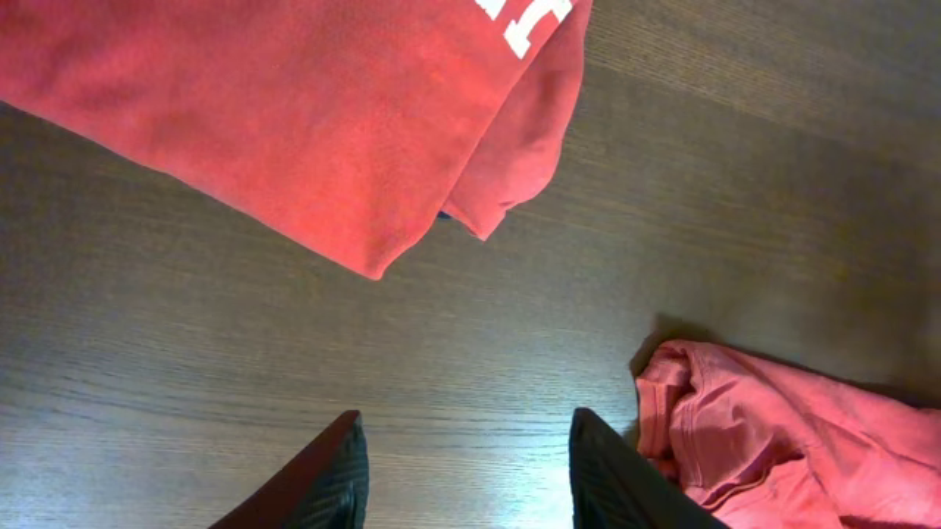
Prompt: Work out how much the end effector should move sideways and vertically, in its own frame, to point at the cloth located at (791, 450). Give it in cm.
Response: It's 25.8 cm right and 22.8 cm down.

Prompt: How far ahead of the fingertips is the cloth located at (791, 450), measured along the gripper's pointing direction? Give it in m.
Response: That'd be 0.205 m.

